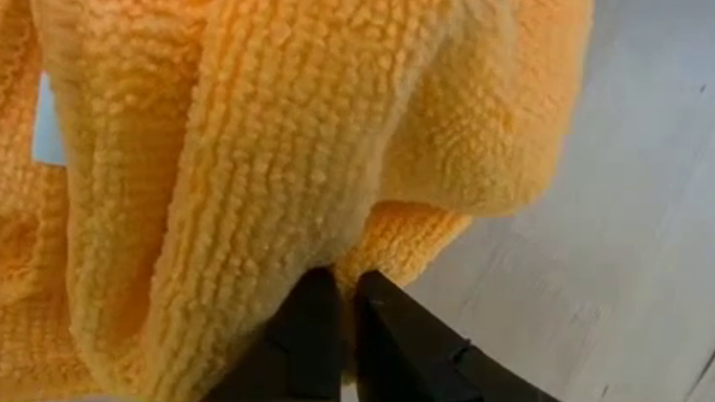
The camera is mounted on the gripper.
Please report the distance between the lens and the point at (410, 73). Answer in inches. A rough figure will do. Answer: 3 inches
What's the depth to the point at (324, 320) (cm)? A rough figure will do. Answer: 8 centimetres
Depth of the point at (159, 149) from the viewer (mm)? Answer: 85 millimetres
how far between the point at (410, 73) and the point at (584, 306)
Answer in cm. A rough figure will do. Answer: 11 centimetres
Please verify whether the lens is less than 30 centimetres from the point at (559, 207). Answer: Yes
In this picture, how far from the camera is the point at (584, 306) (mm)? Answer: 164 millimetres
